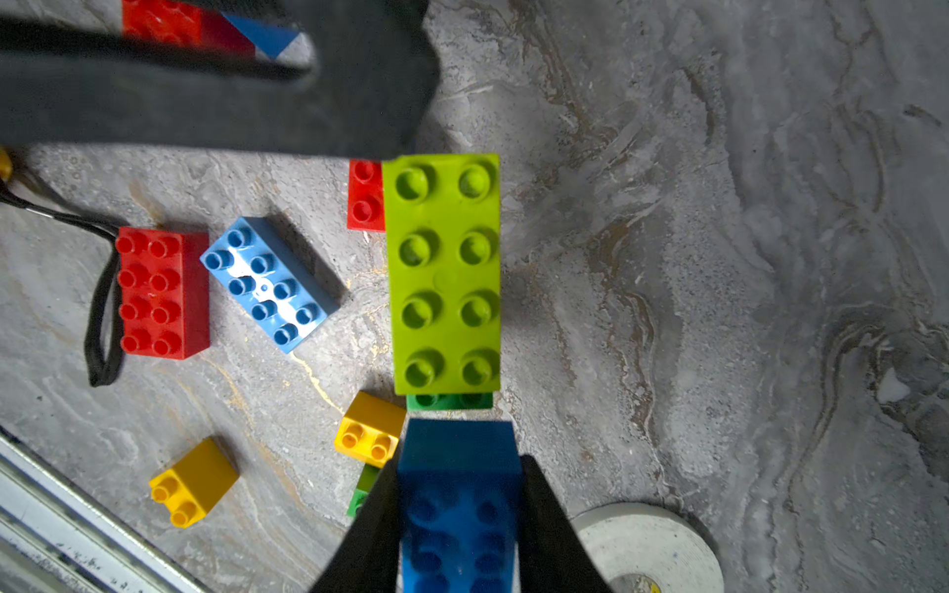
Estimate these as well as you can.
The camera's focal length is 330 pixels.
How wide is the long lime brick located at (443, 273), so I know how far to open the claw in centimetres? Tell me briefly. 3.2 centimetres wide.
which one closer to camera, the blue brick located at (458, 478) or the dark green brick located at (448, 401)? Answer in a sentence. The blue brick is closer to the camera.
